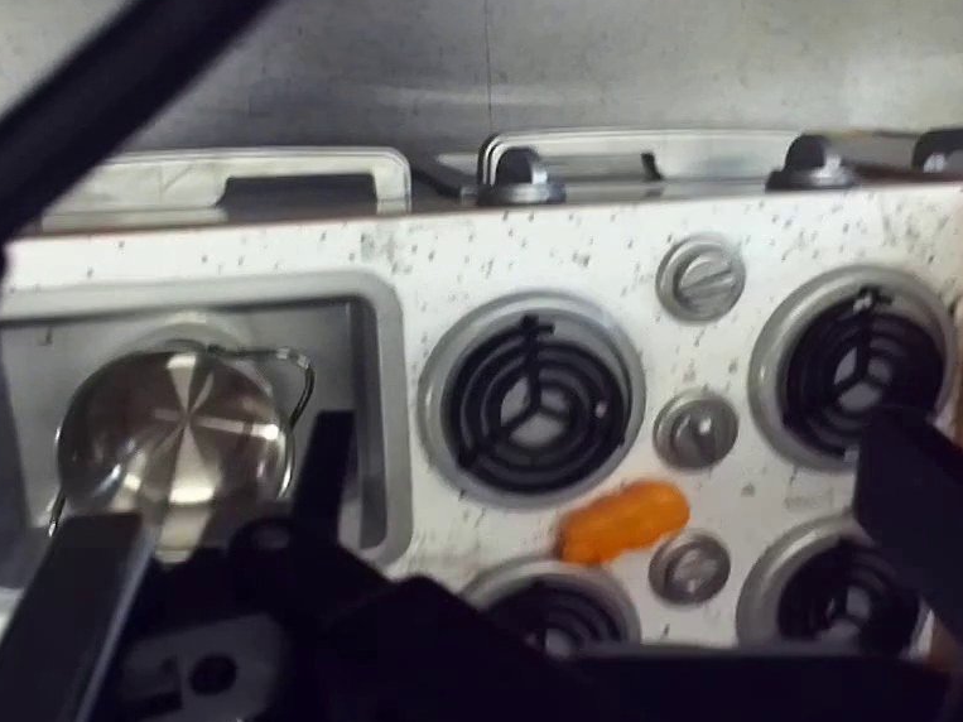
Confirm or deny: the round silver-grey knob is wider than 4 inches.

No

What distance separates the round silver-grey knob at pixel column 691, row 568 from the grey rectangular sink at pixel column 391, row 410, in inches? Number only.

8.6

